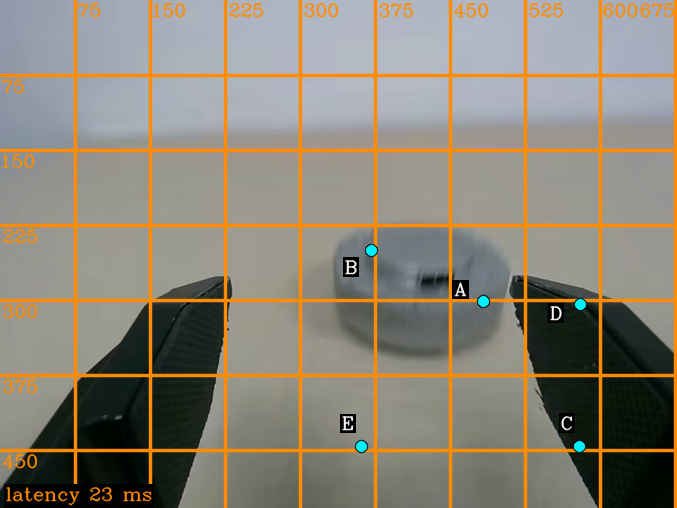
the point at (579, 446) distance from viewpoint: 3 inches
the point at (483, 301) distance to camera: 7 inches
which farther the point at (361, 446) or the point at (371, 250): the point at (371, 250)
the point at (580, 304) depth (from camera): 3 inches
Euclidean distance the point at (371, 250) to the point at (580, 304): 5 inches
